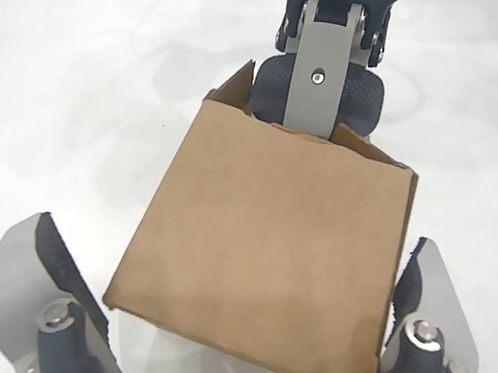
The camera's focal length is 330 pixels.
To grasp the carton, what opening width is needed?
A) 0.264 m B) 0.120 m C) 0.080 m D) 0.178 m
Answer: C
